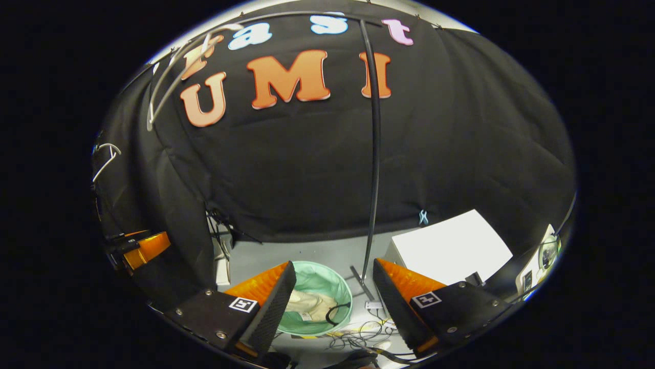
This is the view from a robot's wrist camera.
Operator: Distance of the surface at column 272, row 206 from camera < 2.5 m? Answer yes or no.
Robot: Yes.
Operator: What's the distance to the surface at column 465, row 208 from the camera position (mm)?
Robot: That's 1223 mm.
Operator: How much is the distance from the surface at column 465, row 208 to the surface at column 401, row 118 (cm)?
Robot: 129.5 cm or so.
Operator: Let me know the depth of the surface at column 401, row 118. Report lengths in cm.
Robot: The depth is 75.6 cm.
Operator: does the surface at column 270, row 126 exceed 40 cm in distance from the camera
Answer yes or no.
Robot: Yes.
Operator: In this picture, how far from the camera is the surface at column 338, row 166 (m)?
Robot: 0.874 m.
